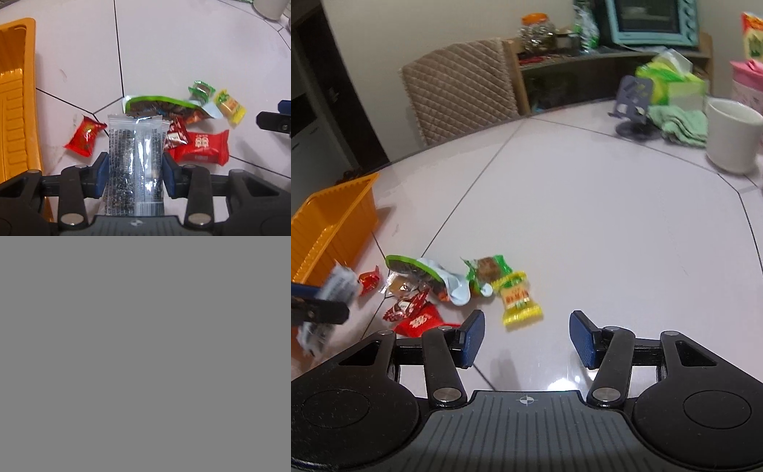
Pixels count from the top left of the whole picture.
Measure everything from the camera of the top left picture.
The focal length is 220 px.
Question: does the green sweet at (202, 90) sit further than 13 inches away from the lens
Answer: no

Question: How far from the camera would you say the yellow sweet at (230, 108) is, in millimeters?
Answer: 266 millimeters.

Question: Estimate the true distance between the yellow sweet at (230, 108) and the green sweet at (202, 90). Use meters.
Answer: About 0.048 meters apart.

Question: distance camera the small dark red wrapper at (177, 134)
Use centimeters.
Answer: The small dark red wrapper at (177, 134) sits about 22.5 centimeters away.

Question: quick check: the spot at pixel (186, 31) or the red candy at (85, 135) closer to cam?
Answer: the red candy at (85, 135)

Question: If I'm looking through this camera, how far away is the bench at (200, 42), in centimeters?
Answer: The depth is 34.2 centimeters.

